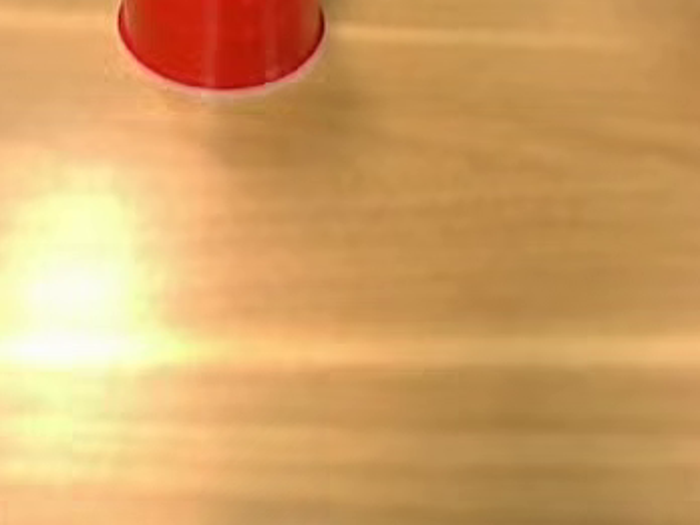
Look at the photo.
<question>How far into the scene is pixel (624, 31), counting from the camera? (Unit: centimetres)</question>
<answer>about 38.6 centimetres</answer>
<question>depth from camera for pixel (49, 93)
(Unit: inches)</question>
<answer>about 12.8 inches</answer>
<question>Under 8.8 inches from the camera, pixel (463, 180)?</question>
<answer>no</answer>
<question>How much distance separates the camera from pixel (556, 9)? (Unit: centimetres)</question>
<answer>about 38.8 centimetres</answer>
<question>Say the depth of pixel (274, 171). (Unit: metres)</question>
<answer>about 0.317 metres</answer>
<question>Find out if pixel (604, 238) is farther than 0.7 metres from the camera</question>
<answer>no</answer>
